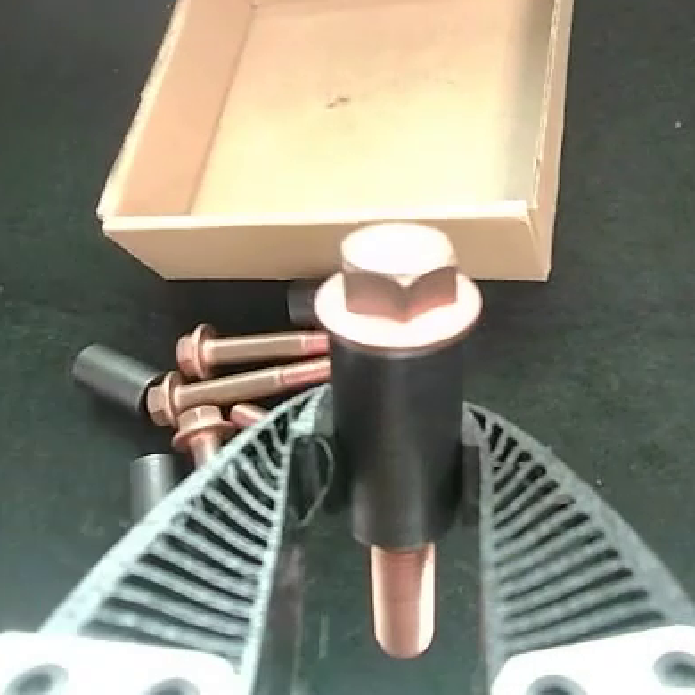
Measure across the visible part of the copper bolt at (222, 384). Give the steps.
True size ~ 5.7 cm
Edges: (146, 406), (307, 360)
Size in the image = sqrt((307 - 146)**2 + (406 - 360)**2) = 167 px
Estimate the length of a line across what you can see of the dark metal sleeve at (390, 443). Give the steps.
True size ~ 1.7 cm
Edges: (337, 443), (458, 443)
Size in the image = 458 - 337 = 121 px
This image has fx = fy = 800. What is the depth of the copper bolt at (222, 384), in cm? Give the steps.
Depth = focal length * true size / size in the image = 800 * 5.7 / 167 = 27.3 cm
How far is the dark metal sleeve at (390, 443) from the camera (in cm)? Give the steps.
Depth = focal length * true size / size in the image = 800 * 1.7 / 121 = 11.2 cm
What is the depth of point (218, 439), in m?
0.27
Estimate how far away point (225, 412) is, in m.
0.28
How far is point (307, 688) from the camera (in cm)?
23.5
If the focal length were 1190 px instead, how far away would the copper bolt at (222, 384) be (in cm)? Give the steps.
Depth = focal length * true size / size in the image = 1190 * 5.7 / 167 = 40.6 cm
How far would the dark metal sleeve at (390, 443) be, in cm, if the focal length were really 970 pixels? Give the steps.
Depth = focal length * true size / size in the image = 970 * 1.7 / 121 = 13.6 cm
